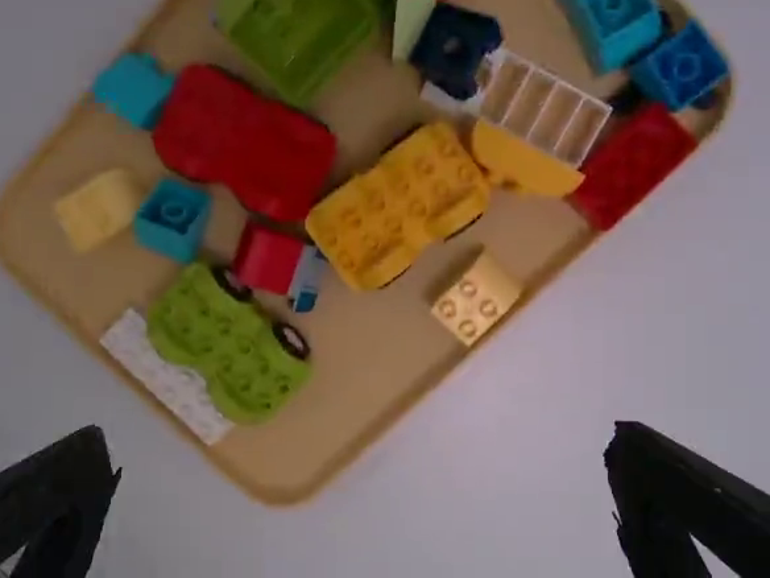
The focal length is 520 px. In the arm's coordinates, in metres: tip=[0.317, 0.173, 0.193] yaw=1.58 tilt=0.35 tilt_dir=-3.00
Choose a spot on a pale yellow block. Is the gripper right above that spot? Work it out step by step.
Pale yellow block: pixel (476, 298)
Spot straight below the gripper: (378, 293)
Gap right in the picture ≈ 0.055 m
Gap up in the picture ≈ -0.006 m
Picture right, in the arm's axes = (cos(yaw), sin(yaw)) = (cos(1.58), sin(1.58)) = (-0.009, 1.000)
Picture up, in the arm's axes = (-sin(yaw), cos(yaw)) = (-1.000, -0.009)
Move = gap right × picture right + gap up × picture up = 0.055 × (-0.009, 1.000) + (-0.006) × (-1.000, -0.009) = (0.006, 0.055) m
Target = tip + move = (0.317, 0.173) + (0.006, 0.055) = (0.323, 0.228) m
Distance to move = √(0.006² + 0.055²) = 0.055 m
Lined up (within 0.02 m)? 0.055 ≥ 0.02, so no
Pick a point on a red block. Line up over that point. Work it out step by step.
Red block: pixel (634, 164)
Spot straight below the gripper: (378, 293)
Gap right in the picture ≈ 0.139 m
Gap up in the picture ≈ 0.069 m
Picture right, in the arm's axes = (cos(yaw), sin(yaw)) = (cos(1.58), sin(1.58)) = (-0.009, 1.000)
Picture up, in the arm's axes = (-sin(yaw), cos(yaw)) = (-1.000, -0.009)
Move = gap right × picture right + gap up × picture up = 0.139 × (-0.009, 1.000) + 0.069 × (-1.000, -0.009) = (-0.070, 0.138) m
Target = tip + move = (0.317, 0.173) + (-0.070, 0.138) = (0.247, 0.311) m
Distance to move = √((-0.070)² + 0.138²) = 0.155 m
Lined up already (within 0.02 m)? 0.155 ≥ 0.02, so no
